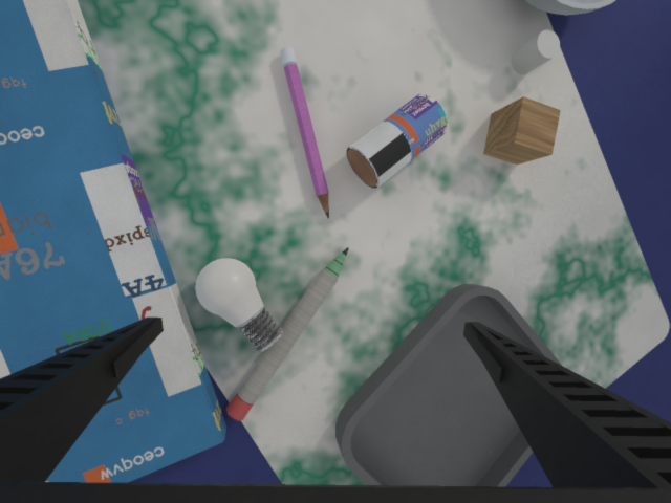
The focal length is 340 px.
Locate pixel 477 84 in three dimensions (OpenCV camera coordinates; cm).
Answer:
(8.8, -10.3, 20.9)

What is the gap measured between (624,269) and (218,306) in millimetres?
274

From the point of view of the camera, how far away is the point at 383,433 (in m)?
0.197

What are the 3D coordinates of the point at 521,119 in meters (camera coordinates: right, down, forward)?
(0.103, -0.073, 0.187)

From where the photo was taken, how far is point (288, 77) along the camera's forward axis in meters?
0.176

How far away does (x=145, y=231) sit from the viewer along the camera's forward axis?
0.504 feet

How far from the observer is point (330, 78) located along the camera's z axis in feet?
0.612

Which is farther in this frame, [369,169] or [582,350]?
[582,350]

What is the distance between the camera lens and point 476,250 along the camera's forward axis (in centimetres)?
21.2

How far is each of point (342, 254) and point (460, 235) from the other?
0.079 meters

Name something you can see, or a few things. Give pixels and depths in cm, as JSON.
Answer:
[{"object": "cap", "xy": [536, 52], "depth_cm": 19.6}, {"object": "pencil", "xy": [305, 126], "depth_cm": 17.7}, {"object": "block", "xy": [522, 131], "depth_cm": 18.7}, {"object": "pen", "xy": [286, 341], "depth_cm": 17.4}, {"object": "bulb", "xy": [237, 301], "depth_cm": 15.4}, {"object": "tray", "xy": [439, 402], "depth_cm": 20.6}]

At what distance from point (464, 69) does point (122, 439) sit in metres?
0.269

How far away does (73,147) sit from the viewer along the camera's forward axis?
0.479 ft

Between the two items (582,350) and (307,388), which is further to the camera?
(582,350)

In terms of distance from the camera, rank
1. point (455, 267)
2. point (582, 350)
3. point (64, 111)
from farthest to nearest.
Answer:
point (582, 350), point (455, 267), point (64, 111)

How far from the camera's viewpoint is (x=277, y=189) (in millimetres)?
181

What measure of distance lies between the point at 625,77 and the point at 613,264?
0.132 meters

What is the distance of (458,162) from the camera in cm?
20.7
